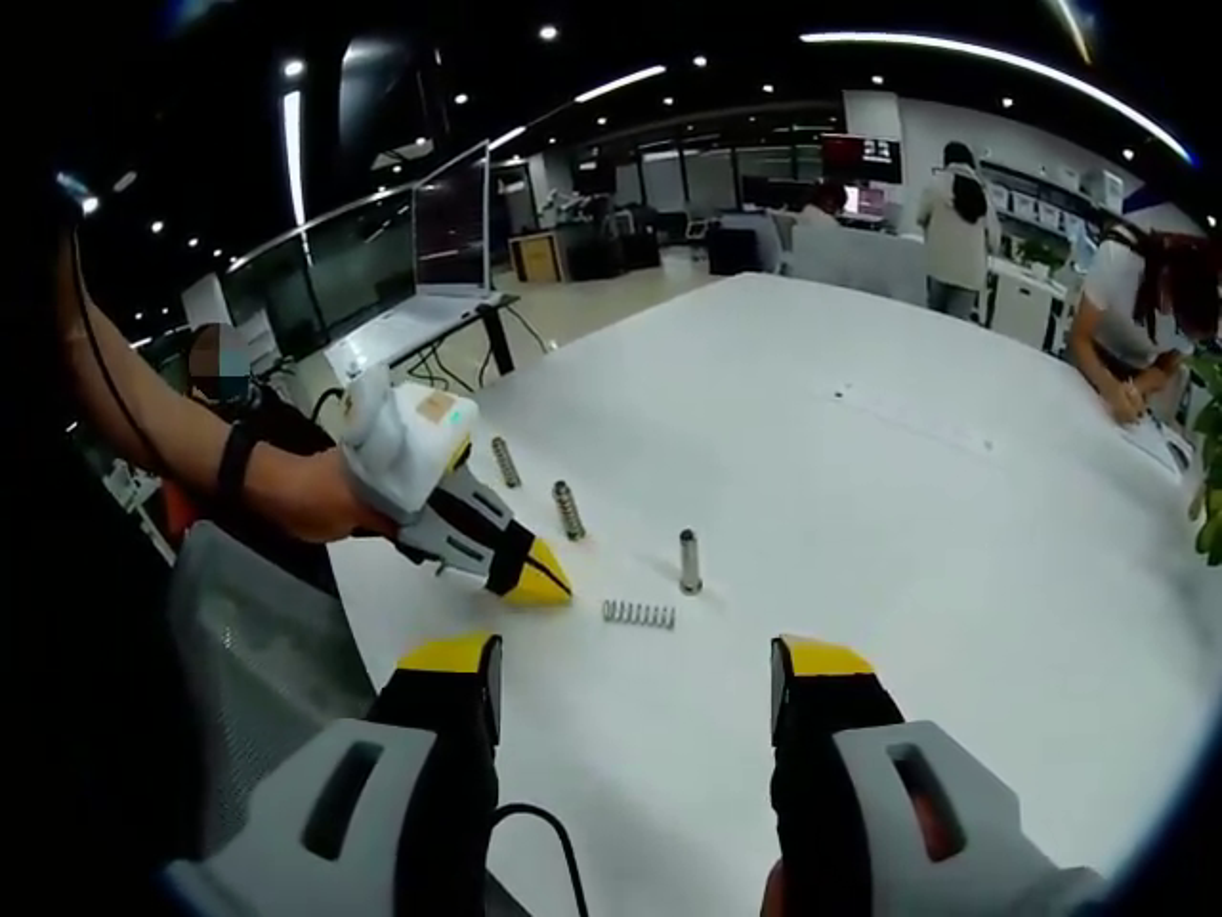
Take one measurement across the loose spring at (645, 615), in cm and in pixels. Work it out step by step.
Real size ≈ 5.4 cm
Endpoints: (601, 609), (675, 619)
Size in pixels = √((675 − 601)² + (619 − 609)²) = 75 px
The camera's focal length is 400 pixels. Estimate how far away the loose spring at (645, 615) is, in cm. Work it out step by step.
Depth = focal length × real size / size in pixels = 400 × 5.4 / 75 = 28.8 cm
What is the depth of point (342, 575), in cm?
34.0
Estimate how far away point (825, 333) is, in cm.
64.0
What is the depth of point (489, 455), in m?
0.47
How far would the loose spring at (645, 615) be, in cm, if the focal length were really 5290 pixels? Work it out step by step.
Depth = focal length × real size / size in pixels = 5290 × 5.4 / 75 = 380.9 cm
